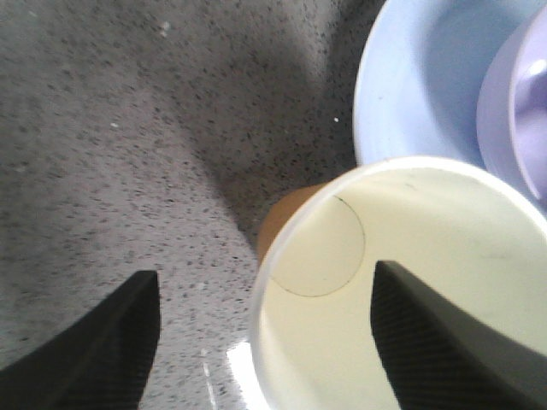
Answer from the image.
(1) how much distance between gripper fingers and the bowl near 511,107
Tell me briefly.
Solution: Distance from the fingertips to the bowl near 511,107: 0.147 m.
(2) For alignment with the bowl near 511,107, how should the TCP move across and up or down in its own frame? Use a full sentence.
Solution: The in-plane displacement from the gripper axis to the bowl near 511,107 amounts to 0.111 m right and 0.035 m up.
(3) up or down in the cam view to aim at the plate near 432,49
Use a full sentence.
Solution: The gripper, to aim squarely at the plate near 432,49, must move in the image up.
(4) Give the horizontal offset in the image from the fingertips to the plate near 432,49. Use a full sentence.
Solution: The left/right gap between the gripper fingers and the plate near 432,49 measures 0.095 m right.
